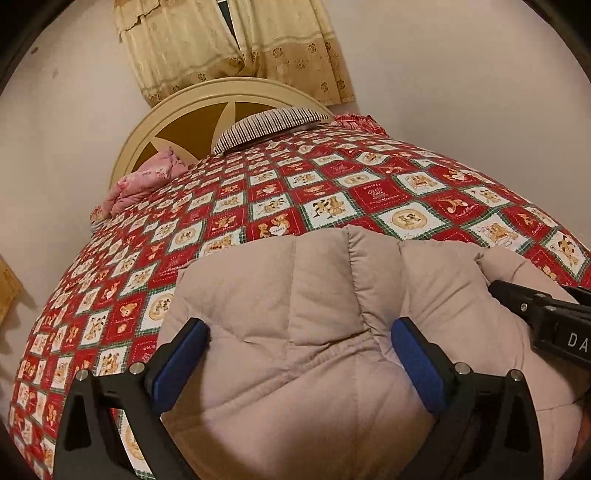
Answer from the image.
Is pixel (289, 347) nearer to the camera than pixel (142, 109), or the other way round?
Pixel (289, 347).
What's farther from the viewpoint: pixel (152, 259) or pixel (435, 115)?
Pixel (435, 115).
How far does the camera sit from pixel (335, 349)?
0.090 m.
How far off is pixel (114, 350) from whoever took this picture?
0.229 m.
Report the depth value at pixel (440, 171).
0.383 m.
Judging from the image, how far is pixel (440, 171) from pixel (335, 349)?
0.459 m.
